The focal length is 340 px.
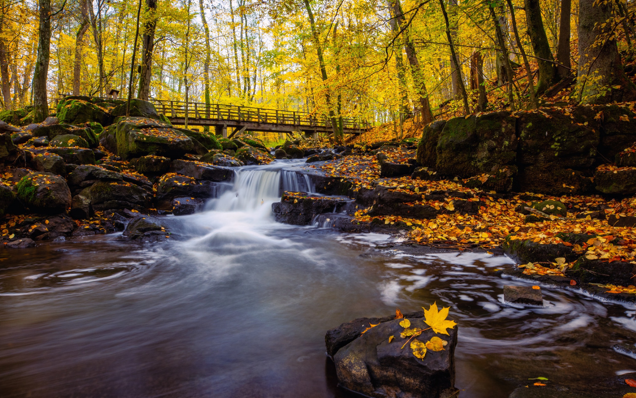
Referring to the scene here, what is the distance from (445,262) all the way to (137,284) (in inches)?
197

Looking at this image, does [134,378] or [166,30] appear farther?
[166,30]

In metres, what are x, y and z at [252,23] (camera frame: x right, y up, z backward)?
(-5.94, 15.81, -30.17)

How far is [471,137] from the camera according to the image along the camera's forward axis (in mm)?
8512

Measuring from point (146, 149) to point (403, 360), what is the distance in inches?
480

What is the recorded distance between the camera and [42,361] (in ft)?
10.0

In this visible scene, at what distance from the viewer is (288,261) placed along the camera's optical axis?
6.70 m

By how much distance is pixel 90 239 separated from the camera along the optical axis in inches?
304

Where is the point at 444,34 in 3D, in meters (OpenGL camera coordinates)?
(5.94, 7.74, -15.89)

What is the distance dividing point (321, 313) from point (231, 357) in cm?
140

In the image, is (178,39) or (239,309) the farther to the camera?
(178,39)

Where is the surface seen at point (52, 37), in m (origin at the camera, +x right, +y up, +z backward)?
(-18.89, 11.47, -23.72)

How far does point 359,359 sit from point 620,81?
961 centimetres

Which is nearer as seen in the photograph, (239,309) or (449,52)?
(239,309)

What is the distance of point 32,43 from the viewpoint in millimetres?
19587

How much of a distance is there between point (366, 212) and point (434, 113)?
463 inches

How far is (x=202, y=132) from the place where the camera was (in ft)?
53.2

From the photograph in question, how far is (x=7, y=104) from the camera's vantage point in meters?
18.0

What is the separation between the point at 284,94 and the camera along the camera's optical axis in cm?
3539

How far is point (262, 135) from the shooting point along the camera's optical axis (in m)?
37.3

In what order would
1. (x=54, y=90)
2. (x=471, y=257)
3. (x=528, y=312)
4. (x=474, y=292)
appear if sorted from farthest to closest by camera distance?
(x=54, y=90) > (x=471, y=257) > (x=474, y=292) > (x=528, y=312)

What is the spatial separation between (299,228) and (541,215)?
18.2 ft

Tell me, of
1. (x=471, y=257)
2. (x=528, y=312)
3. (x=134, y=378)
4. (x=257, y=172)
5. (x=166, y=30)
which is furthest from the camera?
(x=166, y=30)
